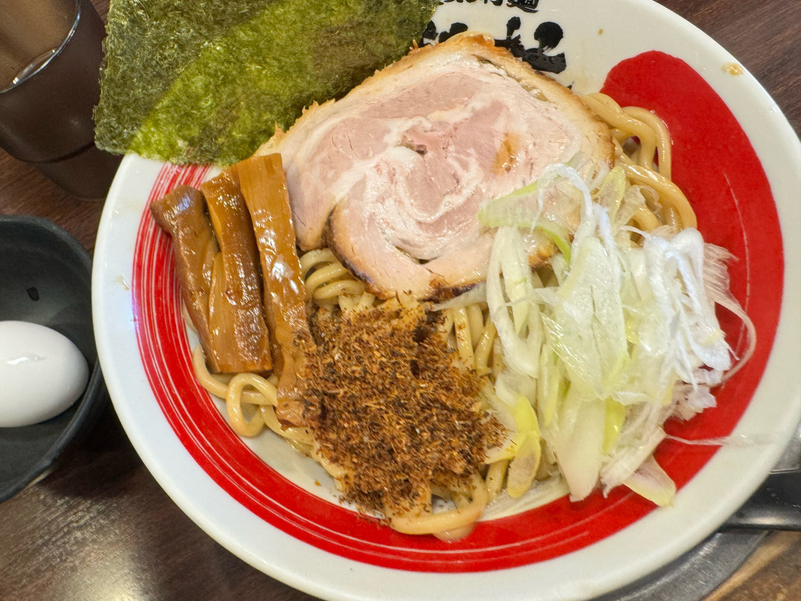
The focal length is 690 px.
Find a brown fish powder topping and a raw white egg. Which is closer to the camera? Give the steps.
Brown fish powder topping: at (392, 407), depth ≈ 22.2 cm
Raw white egg: at (13, 374), depth ≈ 24.9 cm
Comparison: 22.2 < 24.9
Closer: brown fish powder topping
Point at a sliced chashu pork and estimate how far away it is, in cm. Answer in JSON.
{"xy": [429, 161], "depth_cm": 27.0}
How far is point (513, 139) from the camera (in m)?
0.267
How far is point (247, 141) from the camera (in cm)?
28.3
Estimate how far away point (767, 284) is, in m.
0.223
